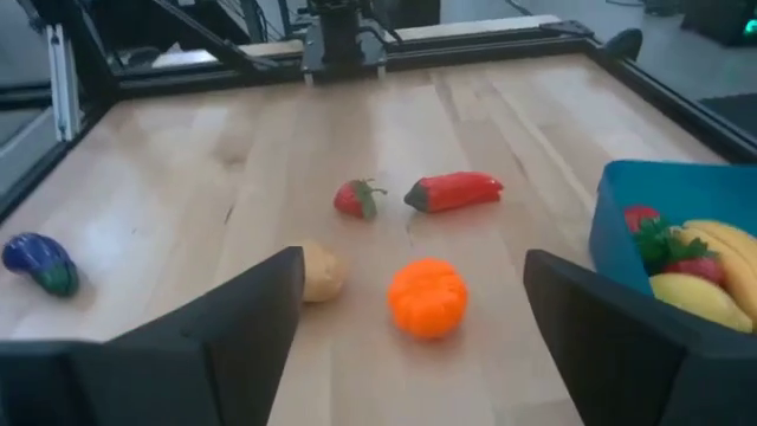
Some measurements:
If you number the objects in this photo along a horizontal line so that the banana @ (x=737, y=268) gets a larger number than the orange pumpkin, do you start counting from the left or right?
Left
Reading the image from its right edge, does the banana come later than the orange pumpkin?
No
